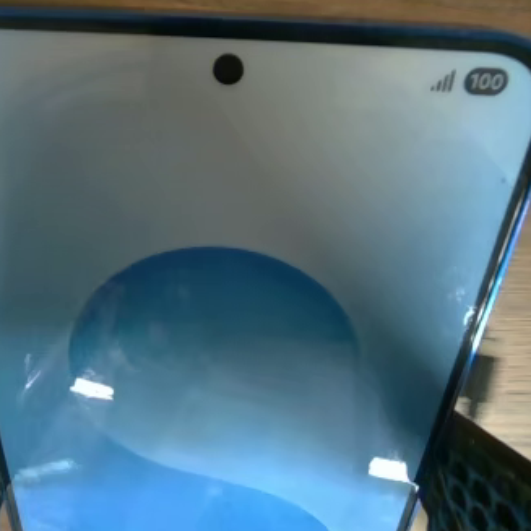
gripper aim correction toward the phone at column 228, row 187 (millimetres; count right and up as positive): (+2, +50)
